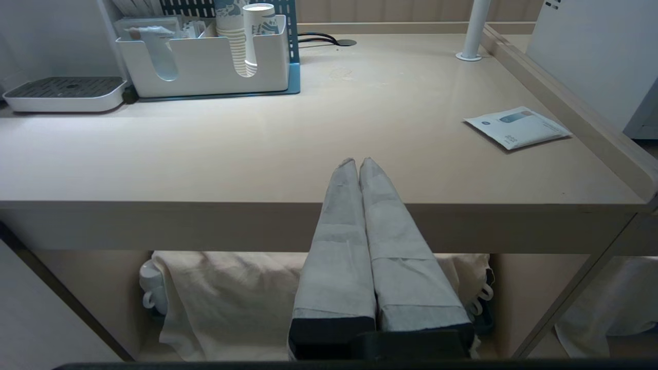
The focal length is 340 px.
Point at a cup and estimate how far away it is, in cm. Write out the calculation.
Position in the image: (261, 24)
Edges: (246, 34), (278, 32)
Size in the image = √((278 − 246)² + (34 − 32)²) = 32 px
Real size ≈ 5.4 cm
Distance = focal length × real size / size in the image = 340 × 5.4 / 32 = 57.4 cm
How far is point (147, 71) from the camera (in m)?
0.58
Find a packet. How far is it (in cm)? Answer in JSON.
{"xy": [517, 126], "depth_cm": 50.8}
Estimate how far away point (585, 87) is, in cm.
52.8
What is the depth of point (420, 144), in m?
0.49
